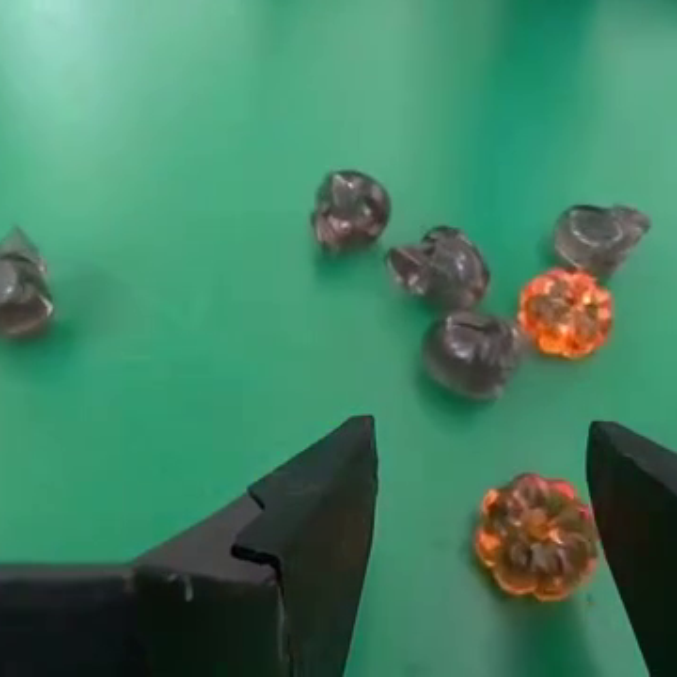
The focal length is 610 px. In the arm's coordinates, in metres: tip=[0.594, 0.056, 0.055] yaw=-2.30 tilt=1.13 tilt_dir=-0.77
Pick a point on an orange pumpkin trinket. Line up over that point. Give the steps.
Orange pumpkin trinket: pixel (536, 536)
Going straight down, the gripper lands at: (472, 502)
Error right in the picture ≈ 0.011 m
Error up in the picture ≈ -0.011 m
Picture right, in the arm's axes = (cos(yaw), sin(yaw)) = (cos(-2.30), sin(-2.30)) = (-0.666, -0.746)
Picture up, in the arm's axes = (-sin(yaw), cos(yaw)) = (0.746, -0.666)
Move = error right · picture right + error up · picture up = 0.011 · (-0.666, -0.746) + (-0.011) · (0.746, -0.666) = (-0.016, -0.001) m
Target = tip + move = (0.594, 0.056) + (-0.016, -0.001) = (0.578, 0.055) m
Length of the move = √((-0.016)² + (-0.001)²) = 0.016 m
Lined up already (within 0.02 m)? 0.016 < 0.02, so yes
